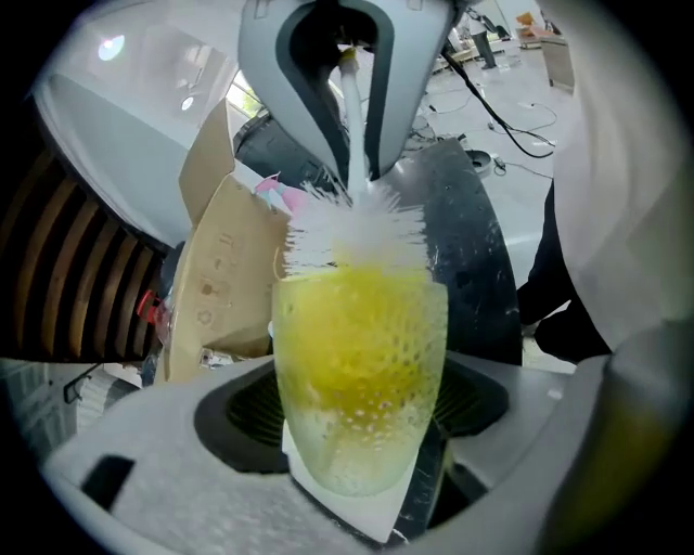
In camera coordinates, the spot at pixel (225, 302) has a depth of 32.2 centimeters.
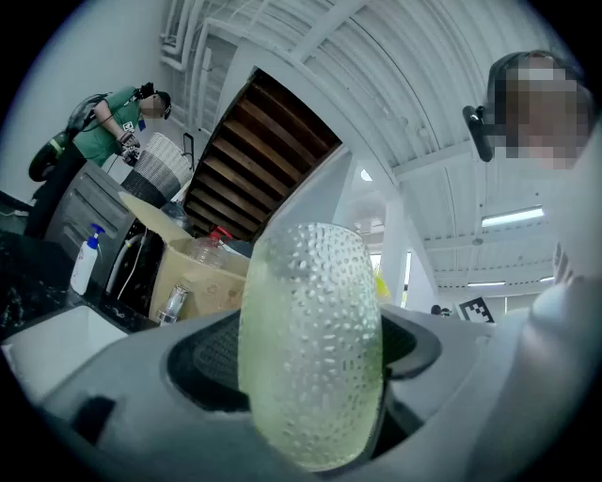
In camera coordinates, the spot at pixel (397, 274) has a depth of 138.1 centimeters.
